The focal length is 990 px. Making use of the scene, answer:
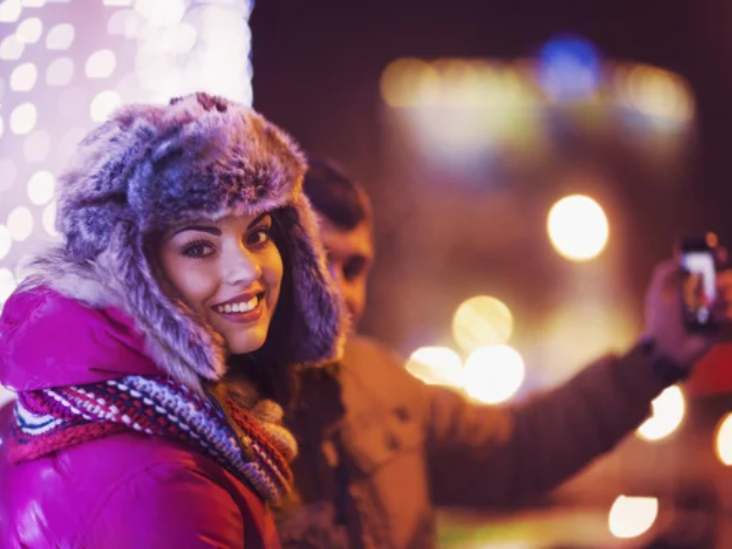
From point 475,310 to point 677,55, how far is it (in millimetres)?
3458

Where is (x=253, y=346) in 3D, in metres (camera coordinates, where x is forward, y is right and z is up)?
(1.45, -0.16, -0.11)

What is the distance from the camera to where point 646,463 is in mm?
8607

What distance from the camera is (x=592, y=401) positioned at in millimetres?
2353

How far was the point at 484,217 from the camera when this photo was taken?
893 cm

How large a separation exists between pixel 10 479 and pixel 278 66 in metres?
2.64

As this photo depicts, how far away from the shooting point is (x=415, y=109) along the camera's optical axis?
8.28 metres

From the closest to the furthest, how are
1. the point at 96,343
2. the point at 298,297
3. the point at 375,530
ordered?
the point at 96,343, the point at 298,297, the point at 375,530

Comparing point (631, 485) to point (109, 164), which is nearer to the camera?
point (109, 164)

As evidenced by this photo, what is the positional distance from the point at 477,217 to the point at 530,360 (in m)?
1.52

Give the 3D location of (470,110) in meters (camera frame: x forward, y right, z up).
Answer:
(9.14, 0.96, 1.51)

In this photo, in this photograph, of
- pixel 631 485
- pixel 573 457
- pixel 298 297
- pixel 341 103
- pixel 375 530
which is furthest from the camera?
pixel 631 485

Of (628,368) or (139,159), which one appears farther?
(628,368)

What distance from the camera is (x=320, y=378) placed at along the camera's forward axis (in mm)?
1980

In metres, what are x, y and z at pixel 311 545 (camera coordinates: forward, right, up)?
(1.92, -0.11, -0.53)

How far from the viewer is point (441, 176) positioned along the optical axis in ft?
29.6

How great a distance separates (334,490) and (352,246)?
501 millimetres

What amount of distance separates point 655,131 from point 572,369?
248cm

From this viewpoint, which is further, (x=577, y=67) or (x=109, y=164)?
(x=577, y=67)

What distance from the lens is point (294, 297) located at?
1.64m

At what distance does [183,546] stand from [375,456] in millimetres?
914

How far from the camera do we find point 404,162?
8266 millimetres

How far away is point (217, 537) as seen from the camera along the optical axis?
3.99ft
